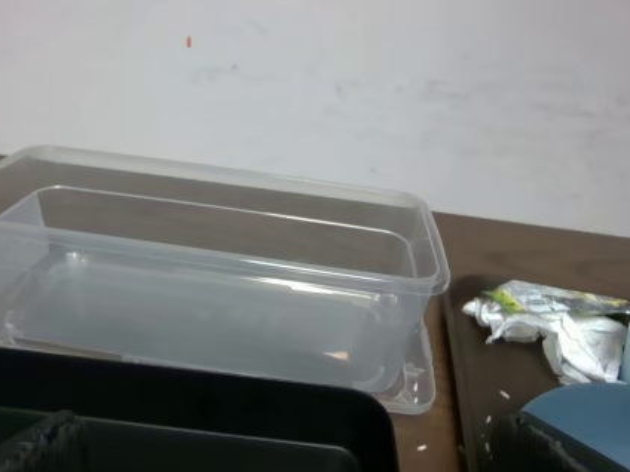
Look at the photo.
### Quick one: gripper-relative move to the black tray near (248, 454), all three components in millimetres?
left by 24 mm, down by 149 mm, forward by 133 mm

